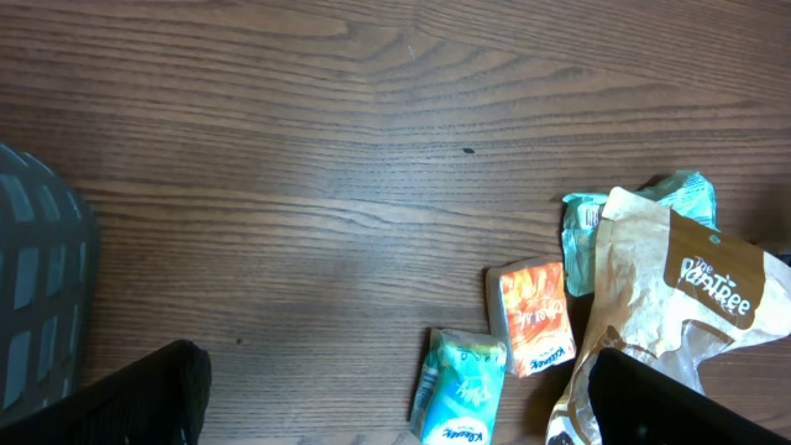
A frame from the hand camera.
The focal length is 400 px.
Input: Drag the big brown snack bag at [693, 300] horizontally toward the nearest side edge of the frame. Which of its sides is at the back, left or right?
Output: left
Input: Would you need to add to the smaller nut packet at [525, 296]'s x-coordinate to reach the centre's x?
Output: no
